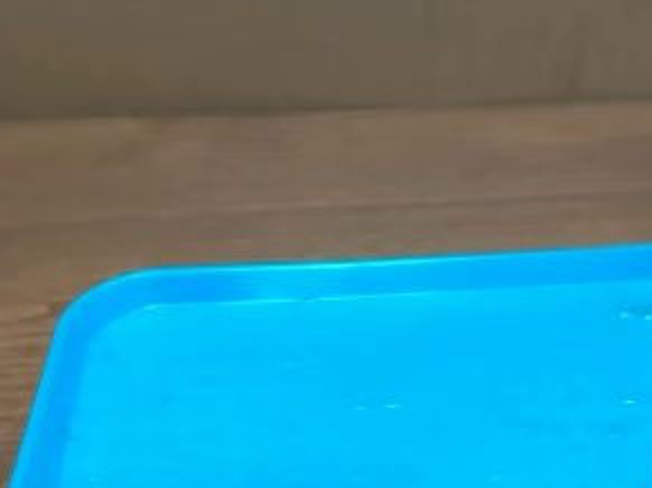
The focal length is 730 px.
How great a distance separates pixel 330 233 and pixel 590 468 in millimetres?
207

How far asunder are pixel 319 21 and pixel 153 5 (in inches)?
5.17

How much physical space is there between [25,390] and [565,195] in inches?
14.11

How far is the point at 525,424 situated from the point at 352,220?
18.4 cm

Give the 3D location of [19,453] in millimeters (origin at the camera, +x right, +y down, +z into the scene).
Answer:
(-120, 82, 285)

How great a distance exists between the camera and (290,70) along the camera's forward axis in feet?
1.97

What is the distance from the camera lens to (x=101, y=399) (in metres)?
0.33

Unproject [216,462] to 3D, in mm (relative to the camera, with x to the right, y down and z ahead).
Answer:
(-45, 89, 301)

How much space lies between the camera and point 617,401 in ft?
1.10

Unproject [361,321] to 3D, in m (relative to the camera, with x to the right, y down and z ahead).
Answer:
(0.018, 0.039, 0.379)

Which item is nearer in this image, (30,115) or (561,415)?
(561,415)

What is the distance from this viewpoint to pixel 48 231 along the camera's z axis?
44.5 cm

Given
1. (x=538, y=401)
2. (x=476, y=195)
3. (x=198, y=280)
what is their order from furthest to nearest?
1. (x=476, y=195)
2. (x=198, y=280)
3. (x=538, y=401)

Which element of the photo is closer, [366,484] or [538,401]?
[366,484]

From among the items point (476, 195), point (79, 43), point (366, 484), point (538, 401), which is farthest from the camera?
point (79, 43)

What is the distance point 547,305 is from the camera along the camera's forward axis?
0.39 m

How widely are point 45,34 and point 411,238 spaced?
33.4cm

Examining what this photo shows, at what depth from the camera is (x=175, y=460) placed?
0.985 ft

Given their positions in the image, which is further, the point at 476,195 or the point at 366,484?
the point at 476,195

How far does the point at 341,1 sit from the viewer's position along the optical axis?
57.1 cm

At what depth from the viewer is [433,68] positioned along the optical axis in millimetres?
615

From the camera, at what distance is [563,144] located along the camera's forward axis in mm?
568

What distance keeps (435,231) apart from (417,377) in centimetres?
13.5
